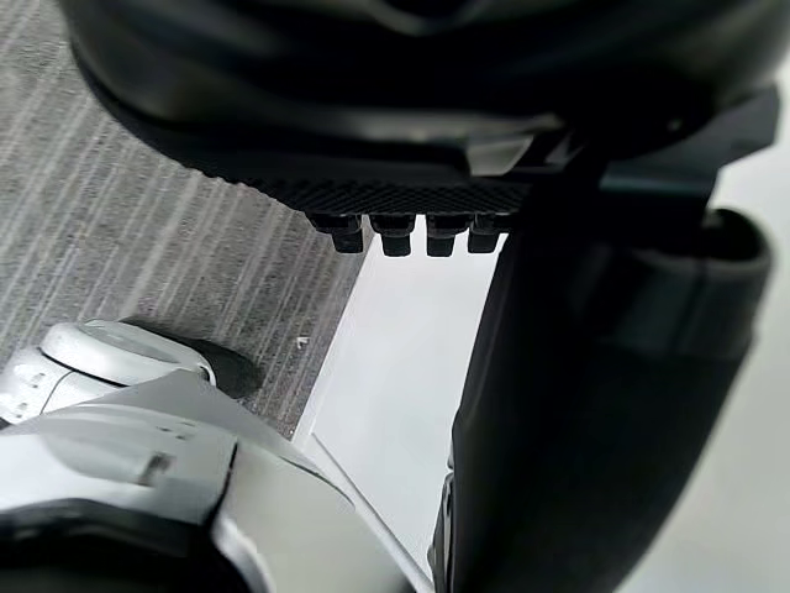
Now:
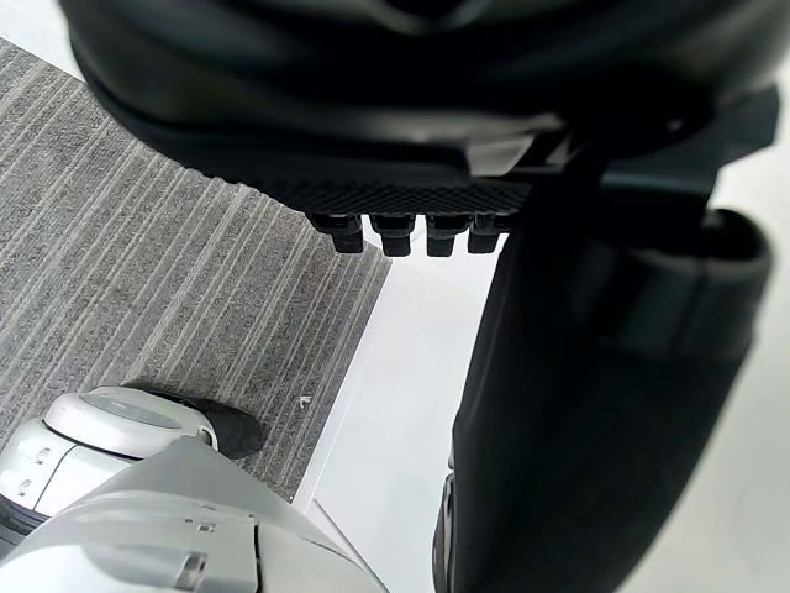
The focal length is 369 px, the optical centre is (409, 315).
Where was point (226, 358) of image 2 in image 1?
[220, 298]
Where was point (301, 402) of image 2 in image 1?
[298, 342]
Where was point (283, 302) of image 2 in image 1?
[275, 240]
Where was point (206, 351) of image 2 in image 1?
[199, 290]
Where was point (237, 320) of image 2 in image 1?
[229, 258]
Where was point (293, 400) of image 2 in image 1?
[290, 341]
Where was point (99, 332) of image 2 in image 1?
[88, 269]
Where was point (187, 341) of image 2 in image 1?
[178, 279]
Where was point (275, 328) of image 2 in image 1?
[269, 267]
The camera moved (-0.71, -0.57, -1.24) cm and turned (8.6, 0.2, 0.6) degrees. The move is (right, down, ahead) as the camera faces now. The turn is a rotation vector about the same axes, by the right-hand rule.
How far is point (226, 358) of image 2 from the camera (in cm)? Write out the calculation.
In image 1: (220, 298)
Lens distortion: small
With the camera's turn undone = (220, 298) rotated by (-8.6, -0.2, -0.6) degrees = (218, 356)
Parallax in x = 218 - 226 = -8 px, too small to triangulate
Depth by eye ~ 57.5 cm
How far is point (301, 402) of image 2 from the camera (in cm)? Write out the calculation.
In image 1: (298, 342)
Lens distortion: small
With the camera's turn undone = (298, 342) rotated by (-8.6, -0.2, -0.6) degrees = (295, 400)
Parallax in x = 295 - 301 = -6 px, too small to triangulate
Depth by eye ~ 61.2 cm
